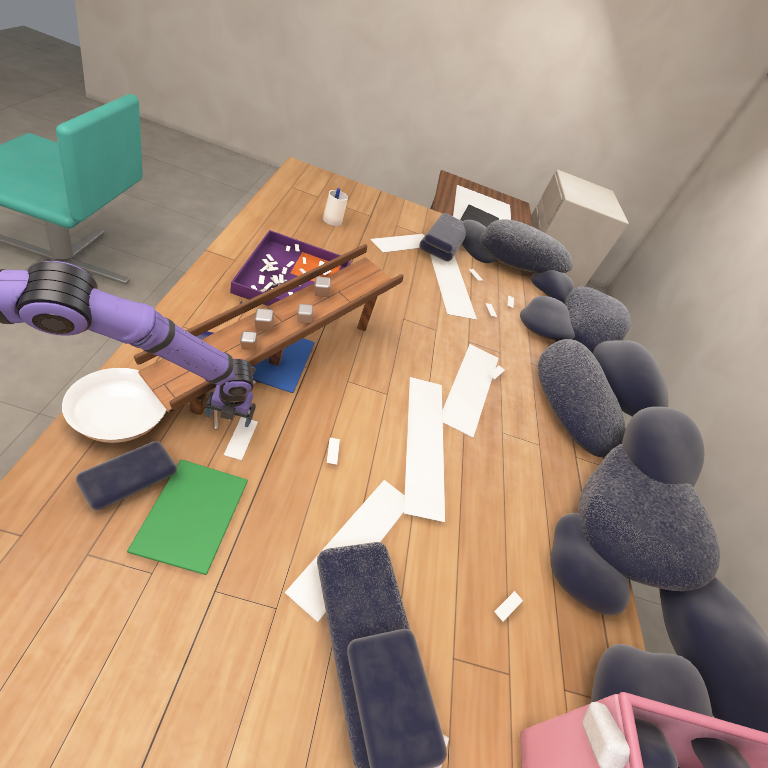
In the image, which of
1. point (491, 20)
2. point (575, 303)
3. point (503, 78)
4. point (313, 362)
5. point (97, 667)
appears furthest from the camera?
point (503, 78)

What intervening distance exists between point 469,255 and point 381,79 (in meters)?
2.024

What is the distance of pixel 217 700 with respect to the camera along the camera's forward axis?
93.7 cm

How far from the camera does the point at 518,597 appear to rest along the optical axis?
1.262 metres

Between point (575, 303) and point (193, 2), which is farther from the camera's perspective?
point (193, 2)

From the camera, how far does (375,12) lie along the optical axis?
3379mm

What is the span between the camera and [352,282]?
160.8cm

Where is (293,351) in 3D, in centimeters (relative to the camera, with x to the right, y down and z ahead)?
(-30.5, -10.9, 164.0)

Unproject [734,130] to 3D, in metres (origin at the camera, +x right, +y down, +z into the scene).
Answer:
(2.457, -1.777, 3.417)

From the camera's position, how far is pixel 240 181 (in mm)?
3855

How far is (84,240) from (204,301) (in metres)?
1.654

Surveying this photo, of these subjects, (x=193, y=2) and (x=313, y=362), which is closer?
(x=313, y=362)

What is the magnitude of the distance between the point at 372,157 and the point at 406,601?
373.3 centimetres

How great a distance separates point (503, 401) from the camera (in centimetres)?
179.7

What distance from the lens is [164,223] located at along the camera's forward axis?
125.28 inches

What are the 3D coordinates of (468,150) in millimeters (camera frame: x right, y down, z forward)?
(673, -1861, 3883)

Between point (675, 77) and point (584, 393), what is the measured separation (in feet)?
9.617

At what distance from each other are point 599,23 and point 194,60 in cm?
293.7

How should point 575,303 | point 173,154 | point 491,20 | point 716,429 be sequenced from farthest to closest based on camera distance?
point 173,154, point 491,20, point 716,429, point 575,303

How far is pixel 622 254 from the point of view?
4.257 metres

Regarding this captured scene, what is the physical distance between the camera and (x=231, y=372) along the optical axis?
1130 mm

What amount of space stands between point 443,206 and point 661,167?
195.6 centimetres

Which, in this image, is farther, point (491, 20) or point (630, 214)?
point (630, 214)
